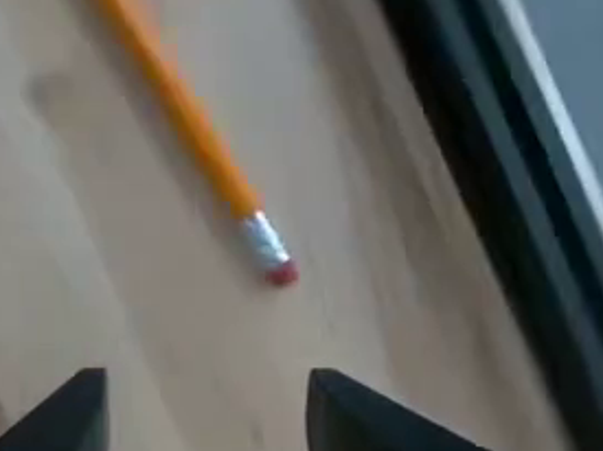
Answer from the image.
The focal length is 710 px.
Q: Are the camera and the spot at (224, 311) less than 7 cm apart?
A: No.
Q: depth check: the spot at (152, 268) vs the spot at (316, 1), which is farther
Use a full sentence.
A: As for the spot at (152, 268) and the spot at (316, 1), the farther away is the spot at (316, 1).
Q: What depth would a depth sensor at the camera report for the spot at (251, 268)? A rough figure will do. Use a full sentence.
A: Measured from the camera, the spot at (251, 268) is 18 cm away.
Q: From this vantage point, how far off is the spot at (369, 259)? A rough figure will do. Use a full sentence.
A: The spot at (369, 259) sits 20 cm from the camera.
Q: depth from camera for the spot at (240, 202)
A rough figure will do. Use a full sentence.
A: Judging by eye, the spot at (240, 202) is 18 cm from the camera.
Q: What is the distance between the camera and the spot at (577, 281)? A rough figure will do. Use a full sentence.
A: From the viewpoint of this photo, the spot at (577, 281) is 20 cm away.
